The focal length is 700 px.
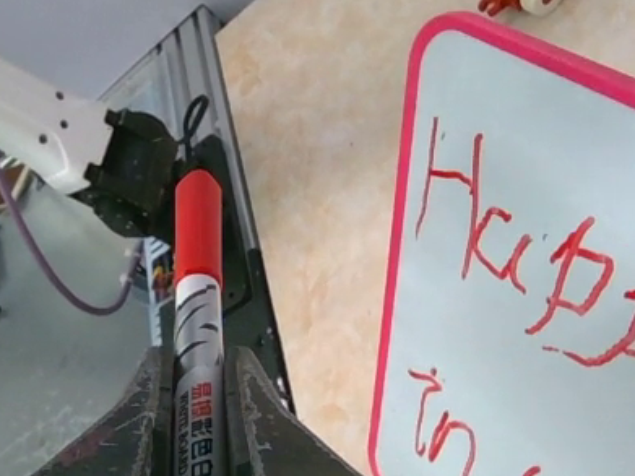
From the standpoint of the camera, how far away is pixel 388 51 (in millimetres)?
604

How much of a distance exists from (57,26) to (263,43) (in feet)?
0.841

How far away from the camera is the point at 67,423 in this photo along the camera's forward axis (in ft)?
2.147

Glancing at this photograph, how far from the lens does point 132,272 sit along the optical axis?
26.87 inches

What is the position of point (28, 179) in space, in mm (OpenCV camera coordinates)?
(-386, -79, 898)

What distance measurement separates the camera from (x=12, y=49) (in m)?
0.792

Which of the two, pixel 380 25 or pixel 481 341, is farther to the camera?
pixel 380 25

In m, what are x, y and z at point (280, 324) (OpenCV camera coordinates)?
(-0.031, 0.068, 0.554)

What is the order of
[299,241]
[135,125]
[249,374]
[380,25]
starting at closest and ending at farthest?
[249,374] → [135,125] → [299,241] → [380,25]

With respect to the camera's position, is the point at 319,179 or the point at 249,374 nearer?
the point at 249,374

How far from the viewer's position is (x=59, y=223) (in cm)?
82.0

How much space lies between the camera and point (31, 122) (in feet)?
1.590

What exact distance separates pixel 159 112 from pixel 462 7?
35.4 cm

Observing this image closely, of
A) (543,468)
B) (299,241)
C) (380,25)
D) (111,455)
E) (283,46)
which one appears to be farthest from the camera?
(283,46)

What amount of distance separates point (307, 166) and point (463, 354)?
12.98 inches

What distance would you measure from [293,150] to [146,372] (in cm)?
52.0

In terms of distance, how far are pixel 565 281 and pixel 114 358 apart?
50.3 cm

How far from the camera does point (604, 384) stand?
0.785 feet

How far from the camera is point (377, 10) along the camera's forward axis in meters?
0.634

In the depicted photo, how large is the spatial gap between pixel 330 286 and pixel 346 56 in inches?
8.64

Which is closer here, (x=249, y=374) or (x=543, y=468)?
(x=249, y=374)

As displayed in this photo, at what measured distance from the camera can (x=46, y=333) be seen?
0.742 meters

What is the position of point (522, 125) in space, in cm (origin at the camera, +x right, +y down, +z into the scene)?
(6.5, -3.6, 24.0)
